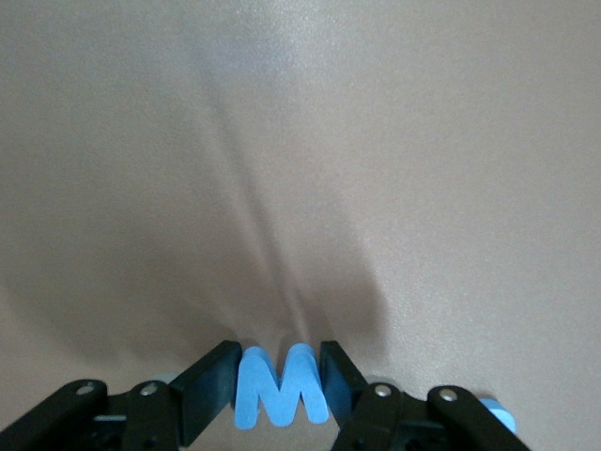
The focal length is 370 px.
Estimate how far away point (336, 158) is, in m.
0.142
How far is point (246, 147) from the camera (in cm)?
14.1
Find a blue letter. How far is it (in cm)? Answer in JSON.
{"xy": [257, 378], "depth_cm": 13.9}
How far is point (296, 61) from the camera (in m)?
0.138
